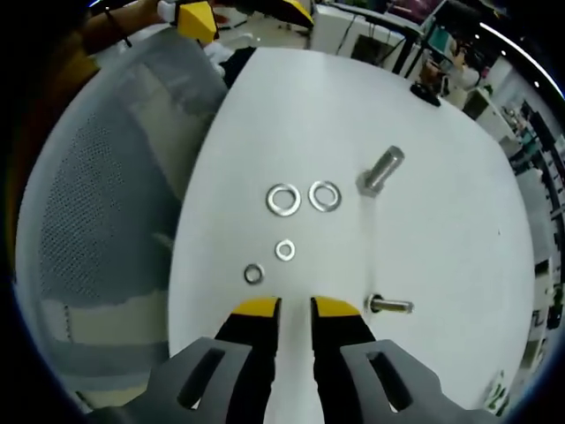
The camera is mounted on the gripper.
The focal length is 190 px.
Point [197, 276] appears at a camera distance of 15.7 centimetres.
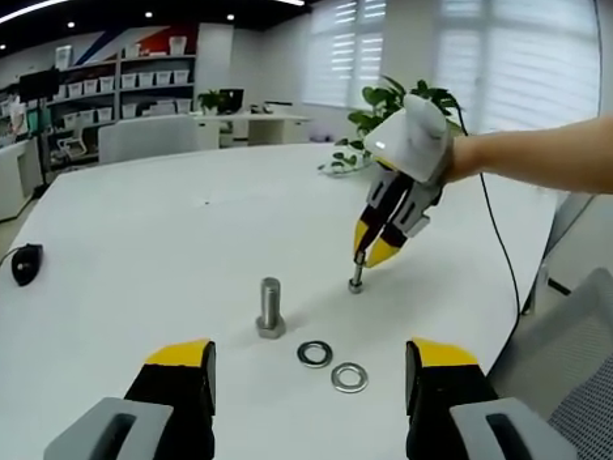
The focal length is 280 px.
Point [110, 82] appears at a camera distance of 320.7 centimetres.
